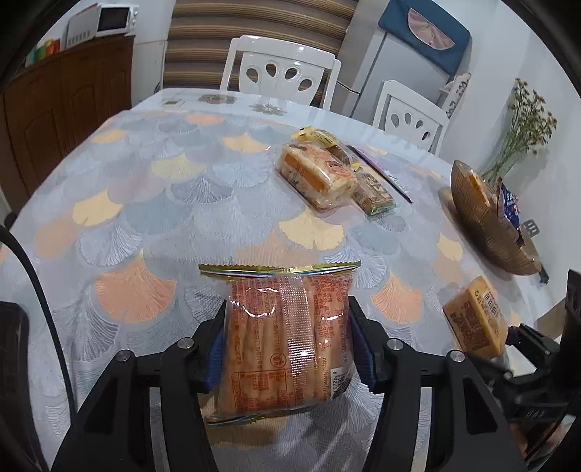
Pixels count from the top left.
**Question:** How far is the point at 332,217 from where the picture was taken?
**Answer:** The depth is 8.0 inches.

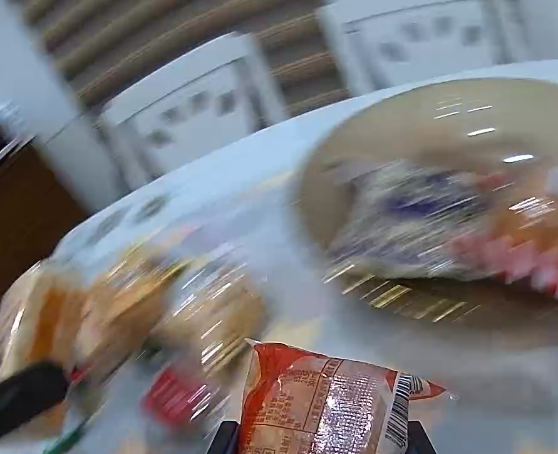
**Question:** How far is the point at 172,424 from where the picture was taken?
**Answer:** The depth is 8.9 inches.

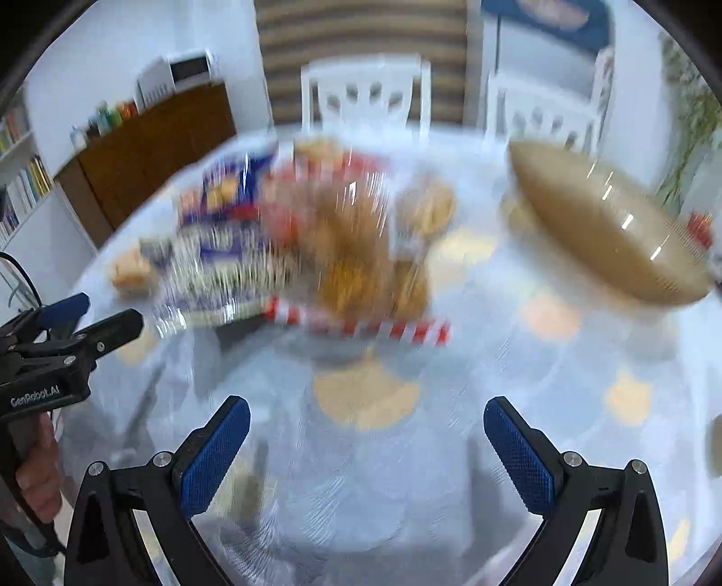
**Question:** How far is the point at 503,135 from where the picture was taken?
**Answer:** The depth is 22.2 inches.

